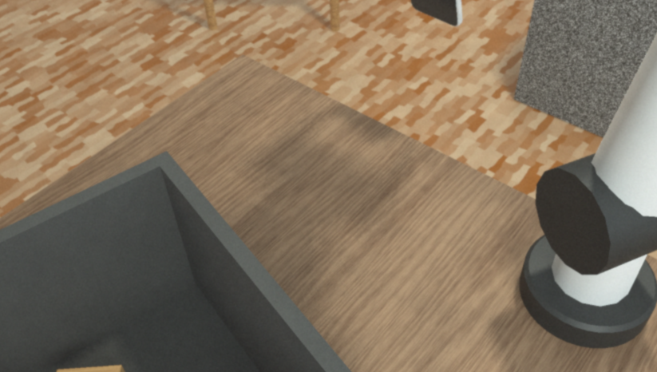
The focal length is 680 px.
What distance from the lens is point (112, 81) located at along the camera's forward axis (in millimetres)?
1935

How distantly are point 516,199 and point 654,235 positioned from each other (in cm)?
23.0

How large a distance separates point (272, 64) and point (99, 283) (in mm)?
1433

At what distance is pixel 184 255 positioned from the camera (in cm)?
65.2

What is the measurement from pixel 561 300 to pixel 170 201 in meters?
0.364

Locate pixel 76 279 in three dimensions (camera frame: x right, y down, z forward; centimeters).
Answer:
(-21.7, 8.1, 58.4)

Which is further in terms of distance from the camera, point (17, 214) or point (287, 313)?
point (17, 214)

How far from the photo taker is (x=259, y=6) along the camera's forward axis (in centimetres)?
218.3

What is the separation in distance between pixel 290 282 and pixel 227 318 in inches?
3.30

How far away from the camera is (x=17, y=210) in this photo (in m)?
0.769

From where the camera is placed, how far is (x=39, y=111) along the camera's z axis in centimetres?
185.5

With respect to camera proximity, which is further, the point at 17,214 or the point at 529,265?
the point at 17,214

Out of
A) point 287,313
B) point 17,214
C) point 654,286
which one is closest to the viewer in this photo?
point 287,313

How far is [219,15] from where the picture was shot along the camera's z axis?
2.156 metres

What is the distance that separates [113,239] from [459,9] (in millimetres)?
457

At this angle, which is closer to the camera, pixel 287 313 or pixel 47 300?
pixel 287 313

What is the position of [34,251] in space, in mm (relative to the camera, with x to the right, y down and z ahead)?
(-233, 52, 539)

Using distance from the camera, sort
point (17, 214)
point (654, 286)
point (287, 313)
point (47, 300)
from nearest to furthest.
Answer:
point (287, 313) < point (47, 300) < point (654, 286) < point (17, 214)

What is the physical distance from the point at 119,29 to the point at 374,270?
1.687 metres

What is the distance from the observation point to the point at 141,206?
580 mm

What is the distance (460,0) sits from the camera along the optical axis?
0.766 m

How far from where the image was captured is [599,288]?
597mm

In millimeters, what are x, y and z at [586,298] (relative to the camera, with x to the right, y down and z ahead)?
(232, 101, 611)
